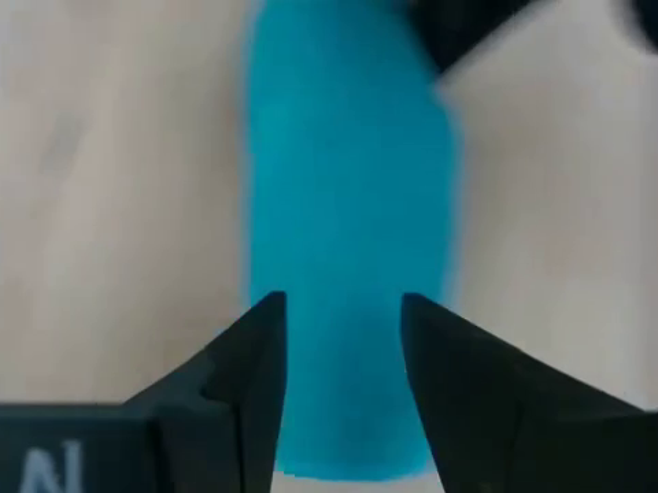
Prompt: As seen in the photo, which lies farther from the camera: pixel x=437, y=28 or pixel x=580, y=292?
1: pixel x=580, y=292 2: pixel x=437, y=28
Response: 1

Prompt: What's the distance from my viewpoint to pixel x=193, y=392?
1: 4 cm 2: 9 cm 3: 6 cm
Response: 3

Prompt: What is the Euclidean distance between pixel x=193, y=392 and pixel x=437, y=28?
1: 16 cm 2: 24 cm
Response: 1

Prompt: Find which of pixel x=594, y=373 and pixel x=133, y=204 lies farther from the camera.
1: pixel x=594, y=373 2: pixel x=133, y=204
Response: 1

Prompt: Determine whether pixel x=454, y=384 is positioned at a distance of less than 4 cm from the camera.
1: No 2: Yes
Response: 1

Prompt: Tell me the distance from the viewpoint to pixel x=18, y=78.
1: 5 cm 2: 16 cm 3: 9 cm 4: 3 cm
Response: 2

Prompt: Straight-line distance, pixel x=133, y=204 to pixel x=594, y=373?
1: 13 cm 2: 8 cm 3: 21 cm
Response: 3

